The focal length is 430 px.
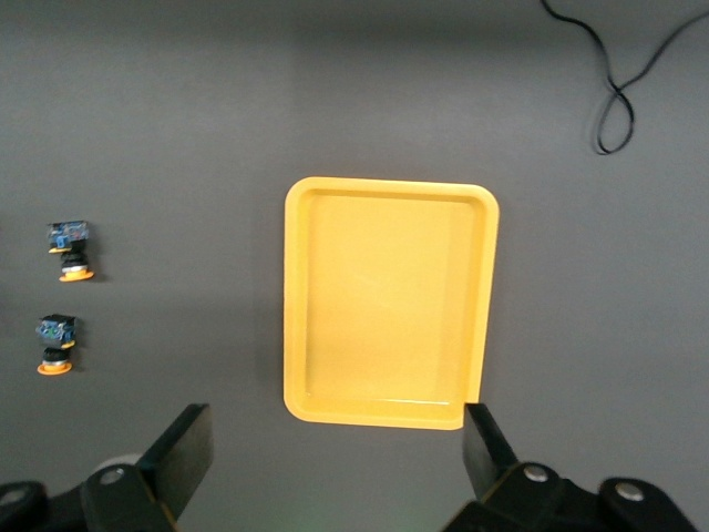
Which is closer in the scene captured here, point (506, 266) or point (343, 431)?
point (506, 266)

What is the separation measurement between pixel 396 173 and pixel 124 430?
0.553m

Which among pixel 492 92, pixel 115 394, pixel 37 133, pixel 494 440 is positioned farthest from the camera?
pixel 115 394

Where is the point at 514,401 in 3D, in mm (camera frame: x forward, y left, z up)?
(605, -222, -190)

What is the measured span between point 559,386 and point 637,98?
38.6 centimetres

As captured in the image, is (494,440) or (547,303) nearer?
(494,440)

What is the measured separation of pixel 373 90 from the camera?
0.531 meters

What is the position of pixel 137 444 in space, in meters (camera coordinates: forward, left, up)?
(0.648, 0.335, -0.270)

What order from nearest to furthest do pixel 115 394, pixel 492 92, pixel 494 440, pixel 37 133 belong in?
pixel 494 440, pixel 492 92, pixel 37 133, pixel 115 394

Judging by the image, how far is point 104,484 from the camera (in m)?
0.102

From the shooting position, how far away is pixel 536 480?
3.96 inches

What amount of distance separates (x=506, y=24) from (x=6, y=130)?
2.152 feet

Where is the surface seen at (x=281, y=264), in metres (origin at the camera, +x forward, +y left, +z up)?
(0.581, 0.102, 0.004)

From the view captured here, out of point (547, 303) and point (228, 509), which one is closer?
point (547, 303)

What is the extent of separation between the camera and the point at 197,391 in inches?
24.61

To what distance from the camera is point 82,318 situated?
61.2 cm

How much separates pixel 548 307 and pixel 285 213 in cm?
37.5

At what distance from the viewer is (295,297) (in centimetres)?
56.2

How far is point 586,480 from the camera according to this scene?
62.4 centimetres

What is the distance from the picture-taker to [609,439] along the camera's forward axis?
609mm

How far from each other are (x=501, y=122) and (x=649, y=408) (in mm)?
449

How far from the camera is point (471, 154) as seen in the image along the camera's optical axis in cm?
54.1

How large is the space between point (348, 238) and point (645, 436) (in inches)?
19.99
